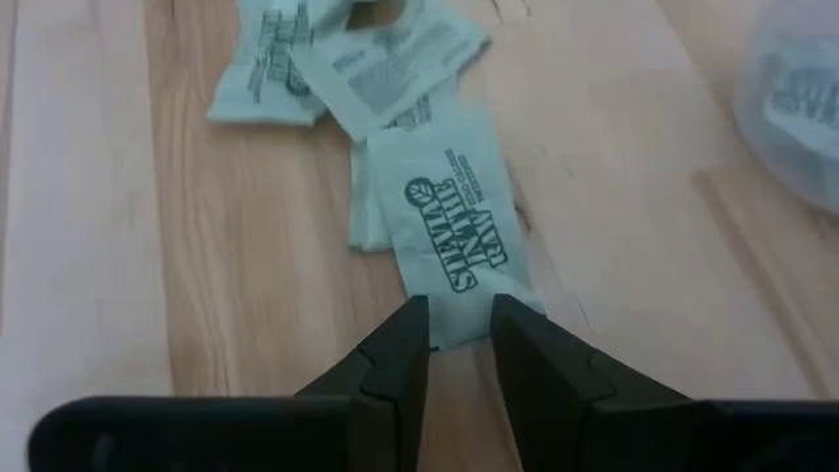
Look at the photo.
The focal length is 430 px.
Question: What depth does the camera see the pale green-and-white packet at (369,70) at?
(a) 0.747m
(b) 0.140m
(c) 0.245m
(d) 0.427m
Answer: b

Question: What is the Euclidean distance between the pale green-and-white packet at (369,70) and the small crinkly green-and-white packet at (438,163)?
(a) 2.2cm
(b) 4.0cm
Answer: b

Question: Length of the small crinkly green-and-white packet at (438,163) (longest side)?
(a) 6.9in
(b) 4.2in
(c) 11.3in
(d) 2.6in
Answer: d

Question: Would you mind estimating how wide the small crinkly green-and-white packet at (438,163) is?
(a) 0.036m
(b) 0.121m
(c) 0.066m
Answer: a

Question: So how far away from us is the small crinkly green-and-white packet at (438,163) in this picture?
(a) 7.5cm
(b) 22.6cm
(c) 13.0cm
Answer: c

